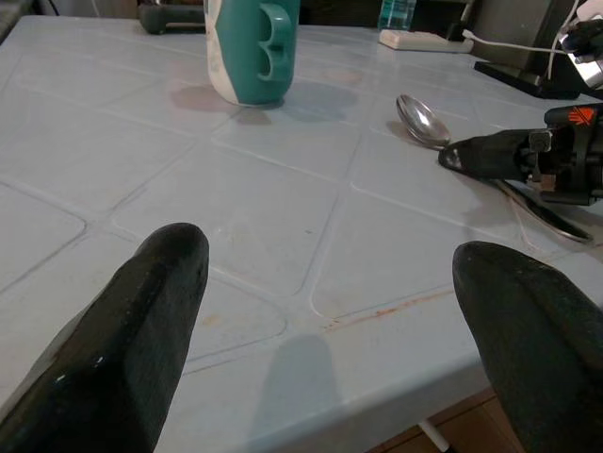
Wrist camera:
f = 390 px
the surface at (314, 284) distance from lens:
7 inches
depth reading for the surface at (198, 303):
4 inches
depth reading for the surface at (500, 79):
23 inches
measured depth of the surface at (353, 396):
5 inches
